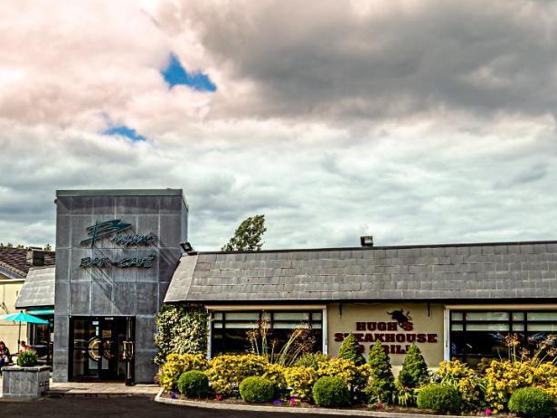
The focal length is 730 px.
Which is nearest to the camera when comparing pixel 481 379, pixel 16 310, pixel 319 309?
pixel 481 379

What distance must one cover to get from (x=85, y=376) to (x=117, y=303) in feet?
10.6

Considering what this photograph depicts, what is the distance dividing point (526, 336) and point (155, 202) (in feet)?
46.3

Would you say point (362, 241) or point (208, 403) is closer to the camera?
point (208, 403)

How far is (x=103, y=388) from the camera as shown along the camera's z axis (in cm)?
2590

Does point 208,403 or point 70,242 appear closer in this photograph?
point 208,403

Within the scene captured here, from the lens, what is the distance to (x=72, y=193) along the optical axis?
28828 millimetres

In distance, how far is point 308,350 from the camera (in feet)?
82.9

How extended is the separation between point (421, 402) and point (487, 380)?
6.25ft

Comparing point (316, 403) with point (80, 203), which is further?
point (80, 203)

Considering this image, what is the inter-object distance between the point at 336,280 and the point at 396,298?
2098mm

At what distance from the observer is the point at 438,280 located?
962 inches

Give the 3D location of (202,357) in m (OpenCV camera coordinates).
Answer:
(-2.65, 5.14, 24.81)

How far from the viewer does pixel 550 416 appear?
2018 centimetres

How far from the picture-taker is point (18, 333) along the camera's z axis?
34.6 m

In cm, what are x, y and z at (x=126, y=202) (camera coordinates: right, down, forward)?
(-617, -27, 2882)

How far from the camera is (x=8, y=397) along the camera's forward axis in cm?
2283

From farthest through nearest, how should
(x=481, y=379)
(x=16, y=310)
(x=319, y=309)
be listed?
(x=16, y=310), (x=319, y=309), (x=481, y=379)

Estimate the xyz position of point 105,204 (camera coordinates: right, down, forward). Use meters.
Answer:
(-7.03, -0.16, 28.84)

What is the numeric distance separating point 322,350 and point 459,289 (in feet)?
16.2

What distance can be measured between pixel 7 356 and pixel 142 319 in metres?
6.94

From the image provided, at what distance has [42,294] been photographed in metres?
31.7

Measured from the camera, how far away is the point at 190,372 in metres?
23.1
